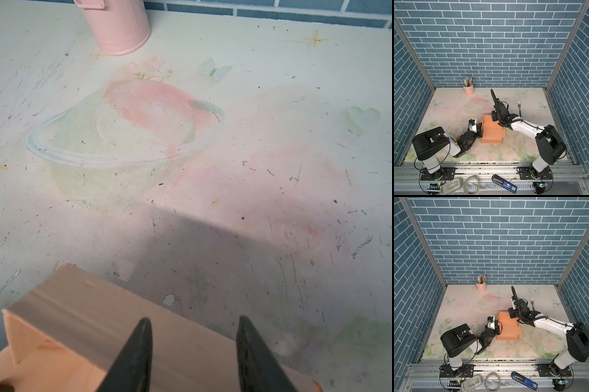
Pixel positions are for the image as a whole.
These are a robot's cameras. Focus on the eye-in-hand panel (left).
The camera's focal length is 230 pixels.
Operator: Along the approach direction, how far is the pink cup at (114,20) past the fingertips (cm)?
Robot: roughly 33.9 cm
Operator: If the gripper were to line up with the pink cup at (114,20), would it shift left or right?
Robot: left
